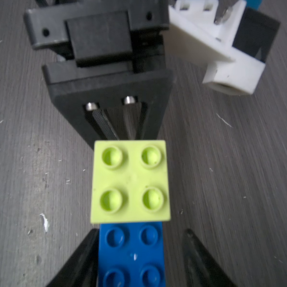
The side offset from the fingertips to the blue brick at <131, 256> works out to 0.7 cm left.
